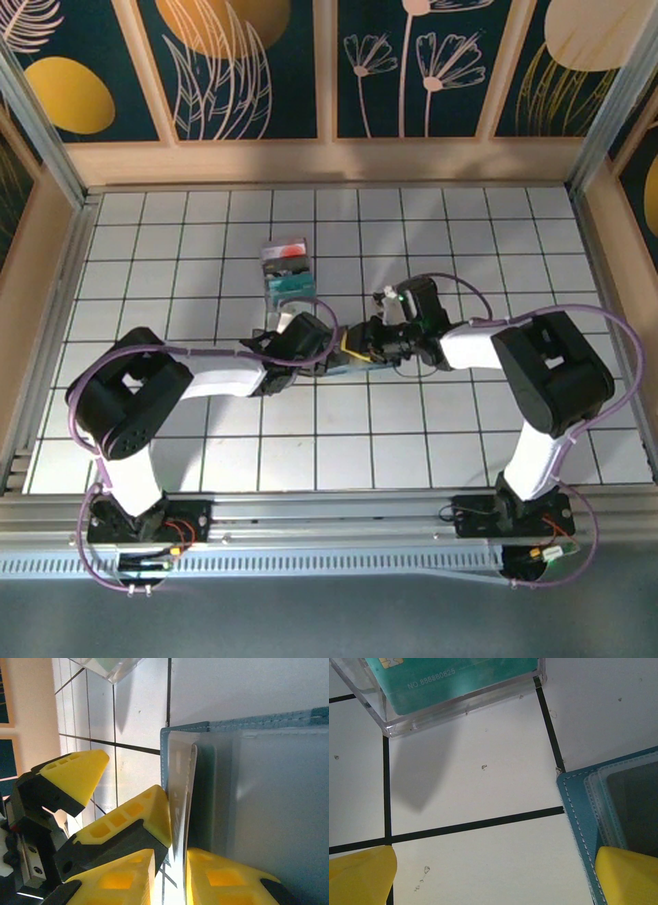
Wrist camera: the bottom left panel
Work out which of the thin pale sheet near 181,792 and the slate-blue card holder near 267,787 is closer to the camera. The slate-blue card holder sits closer.
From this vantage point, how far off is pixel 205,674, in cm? Pixel 205,674 sits about 10.8 cm away.
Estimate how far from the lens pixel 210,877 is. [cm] It's 7.0 cm away.
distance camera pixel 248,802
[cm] 8.6 cm, roughly.
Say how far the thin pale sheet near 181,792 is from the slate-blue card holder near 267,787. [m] That's roughly 0.046 m.
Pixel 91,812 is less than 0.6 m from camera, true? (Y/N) Y
